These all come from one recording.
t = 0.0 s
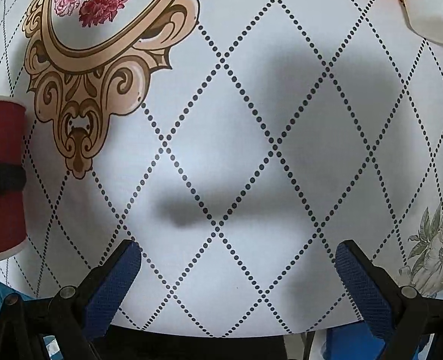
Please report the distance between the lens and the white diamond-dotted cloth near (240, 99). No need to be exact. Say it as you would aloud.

Fifteen centimetres.

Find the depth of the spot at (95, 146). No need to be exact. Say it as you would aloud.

Sixteen centimetres.

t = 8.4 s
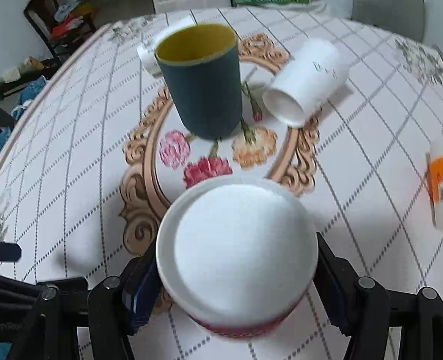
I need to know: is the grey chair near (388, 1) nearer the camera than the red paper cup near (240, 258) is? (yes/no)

No.

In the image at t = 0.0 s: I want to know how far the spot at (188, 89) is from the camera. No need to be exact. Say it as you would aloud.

Fifteen centimetres.

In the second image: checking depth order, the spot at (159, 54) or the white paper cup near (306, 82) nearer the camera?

The spot at (159, 54).

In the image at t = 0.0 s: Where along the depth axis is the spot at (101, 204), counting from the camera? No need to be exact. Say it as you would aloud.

Seventeen centimetres.

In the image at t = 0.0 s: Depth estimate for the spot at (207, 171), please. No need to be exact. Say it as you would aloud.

Sixteen centimetres.

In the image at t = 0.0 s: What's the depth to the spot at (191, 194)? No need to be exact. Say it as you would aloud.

Sixteen centimetres.

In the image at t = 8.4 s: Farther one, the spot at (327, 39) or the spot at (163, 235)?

The spot at (327, 39).

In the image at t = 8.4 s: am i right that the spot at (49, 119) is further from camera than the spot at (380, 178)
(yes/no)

Yes.

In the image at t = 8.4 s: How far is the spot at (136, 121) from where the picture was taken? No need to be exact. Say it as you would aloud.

Twenty-nine centimetres.

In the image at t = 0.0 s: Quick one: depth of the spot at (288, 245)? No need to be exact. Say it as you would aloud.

Seventeen centimetres.

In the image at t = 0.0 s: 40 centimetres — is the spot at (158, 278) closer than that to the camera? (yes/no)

Yes.

